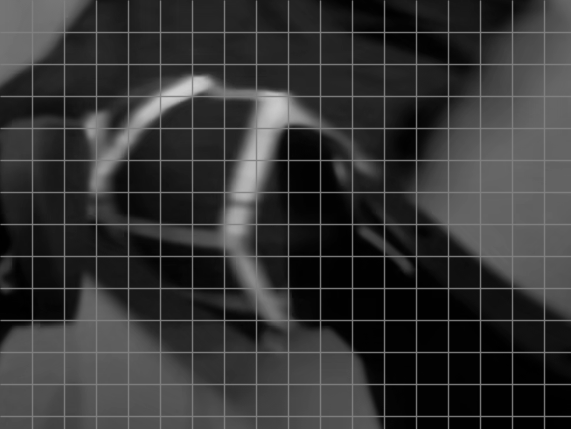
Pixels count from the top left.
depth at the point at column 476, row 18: 24.9 centimetres
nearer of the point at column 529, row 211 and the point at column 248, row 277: The point at column 248, row 277
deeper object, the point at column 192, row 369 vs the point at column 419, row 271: The point at column 192, row 369
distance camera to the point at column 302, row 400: 20.9 centimetres
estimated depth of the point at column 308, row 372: 21.1 centimetres
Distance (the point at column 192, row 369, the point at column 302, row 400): 4.7 centimetres
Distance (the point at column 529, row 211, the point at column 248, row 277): 13.6 centimetres
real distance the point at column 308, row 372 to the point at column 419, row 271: 15.0 centimetres
